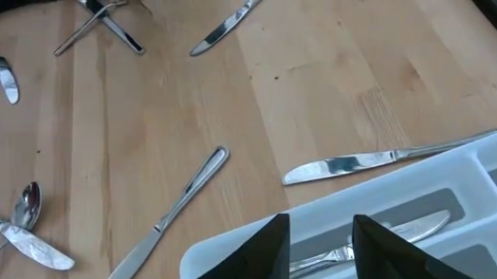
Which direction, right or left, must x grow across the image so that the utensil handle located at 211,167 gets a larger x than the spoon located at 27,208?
right
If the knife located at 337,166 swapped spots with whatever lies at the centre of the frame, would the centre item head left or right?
right
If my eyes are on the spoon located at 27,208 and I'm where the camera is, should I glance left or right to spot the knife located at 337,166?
right
